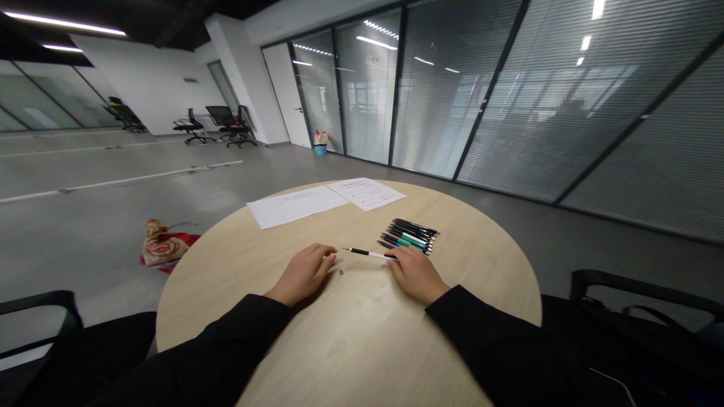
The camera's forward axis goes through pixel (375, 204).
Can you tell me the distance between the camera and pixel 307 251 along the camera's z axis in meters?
0.359

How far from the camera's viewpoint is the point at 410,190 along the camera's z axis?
792 millimetres

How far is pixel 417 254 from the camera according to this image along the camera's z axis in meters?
0.351

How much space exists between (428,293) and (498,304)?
0.160 m

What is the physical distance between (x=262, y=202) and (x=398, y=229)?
50.1cm

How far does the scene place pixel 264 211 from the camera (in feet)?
1.948

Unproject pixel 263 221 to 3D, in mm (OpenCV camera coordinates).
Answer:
(-337, 70, 545)

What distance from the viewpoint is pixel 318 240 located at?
0.479 meters

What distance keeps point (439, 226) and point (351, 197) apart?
0.344 m

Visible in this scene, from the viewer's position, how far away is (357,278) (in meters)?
0.384

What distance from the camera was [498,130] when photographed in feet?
11.805

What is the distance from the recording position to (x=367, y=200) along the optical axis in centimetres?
68.0

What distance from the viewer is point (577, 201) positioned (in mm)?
2031

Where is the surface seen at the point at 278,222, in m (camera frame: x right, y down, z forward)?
(-0.290, 0.072, 0.544)

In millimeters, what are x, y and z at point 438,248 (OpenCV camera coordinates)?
(165, 151, 470)
